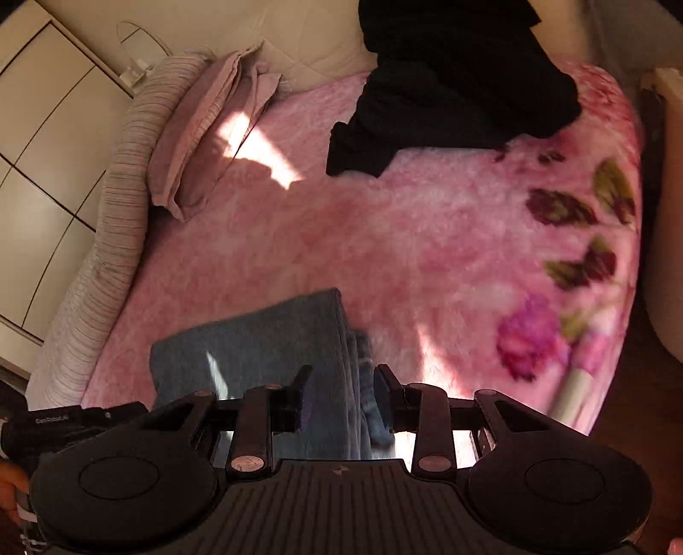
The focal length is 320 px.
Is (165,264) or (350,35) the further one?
(165,264)

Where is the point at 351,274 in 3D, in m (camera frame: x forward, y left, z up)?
(0.309, -0.009, 0.023)

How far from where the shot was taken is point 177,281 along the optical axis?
53.0cm

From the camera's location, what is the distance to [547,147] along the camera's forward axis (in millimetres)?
237

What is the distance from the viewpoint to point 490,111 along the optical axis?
0.760 ft

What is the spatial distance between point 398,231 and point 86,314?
2.363ft

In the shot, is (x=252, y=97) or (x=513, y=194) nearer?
(x=513, y=194)

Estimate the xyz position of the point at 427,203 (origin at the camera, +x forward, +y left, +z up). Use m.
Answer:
(0.294, -0.083, 0.092)

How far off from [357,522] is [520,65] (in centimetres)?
33.1

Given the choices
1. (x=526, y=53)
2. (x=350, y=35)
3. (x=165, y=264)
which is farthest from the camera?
(x=165, y=264)

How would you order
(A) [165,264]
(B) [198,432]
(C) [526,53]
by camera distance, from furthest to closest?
(A) [165,264] → (C) [526,53] → (B) [198,432]

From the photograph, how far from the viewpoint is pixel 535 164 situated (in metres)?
0.24

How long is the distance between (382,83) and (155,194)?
0.54m

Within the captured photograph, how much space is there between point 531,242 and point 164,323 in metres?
0.54

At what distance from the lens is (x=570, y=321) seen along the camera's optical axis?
177 millimetres

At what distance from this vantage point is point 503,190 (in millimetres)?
249

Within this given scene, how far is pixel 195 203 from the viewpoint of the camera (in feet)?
2.08

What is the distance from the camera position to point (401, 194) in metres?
0.32

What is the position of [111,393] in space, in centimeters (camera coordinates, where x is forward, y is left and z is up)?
(51.1, 47.7, -19.7)

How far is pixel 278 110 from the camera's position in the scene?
656mm

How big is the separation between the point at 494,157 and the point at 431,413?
0.28 metres

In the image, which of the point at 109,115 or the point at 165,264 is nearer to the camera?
the point at 165,264

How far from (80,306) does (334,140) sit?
0.71 meters
